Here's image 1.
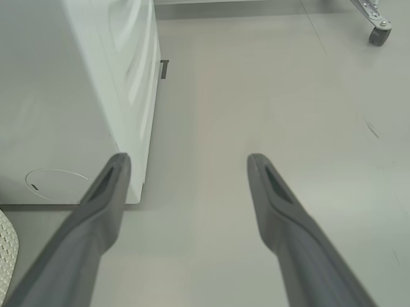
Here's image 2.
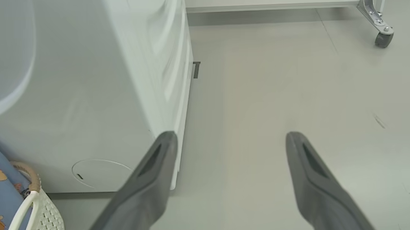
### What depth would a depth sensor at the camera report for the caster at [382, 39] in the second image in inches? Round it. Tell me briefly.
Around 34 in.

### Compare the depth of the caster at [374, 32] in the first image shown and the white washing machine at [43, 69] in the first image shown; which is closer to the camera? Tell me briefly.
The white washing machine.

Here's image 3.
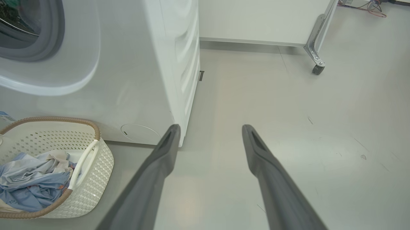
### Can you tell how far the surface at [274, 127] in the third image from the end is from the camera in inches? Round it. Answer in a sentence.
I'd say 27 in.

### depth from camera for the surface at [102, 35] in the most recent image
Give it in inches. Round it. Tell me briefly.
Approximately 9 in.

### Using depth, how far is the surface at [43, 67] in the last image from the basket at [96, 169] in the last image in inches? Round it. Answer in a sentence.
That's roughly 10 in.

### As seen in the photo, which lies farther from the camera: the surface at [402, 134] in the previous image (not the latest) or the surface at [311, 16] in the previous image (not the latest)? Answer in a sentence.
The surface at [311, 16] in the previous image (not the latest) is more distant.

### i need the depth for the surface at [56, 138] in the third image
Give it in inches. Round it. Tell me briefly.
Close to 19 in.

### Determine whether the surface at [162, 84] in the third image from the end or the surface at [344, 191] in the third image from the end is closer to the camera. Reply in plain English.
The surface at [344, 191] in the third image from the end, by the look of it.

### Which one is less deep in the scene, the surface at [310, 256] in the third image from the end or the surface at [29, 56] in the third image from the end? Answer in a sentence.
The surface at [310, 256] in the third image from the end sits closer.

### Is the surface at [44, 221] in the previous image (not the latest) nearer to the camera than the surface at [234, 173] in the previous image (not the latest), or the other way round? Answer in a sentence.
The surface at [44, 221] in the previous image (not the latest) is the nearer one.

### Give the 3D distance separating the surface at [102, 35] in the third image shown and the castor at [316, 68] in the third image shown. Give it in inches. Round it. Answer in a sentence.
It's about 38 in.

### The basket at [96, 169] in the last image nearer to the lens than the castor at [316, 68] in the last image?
Yes.

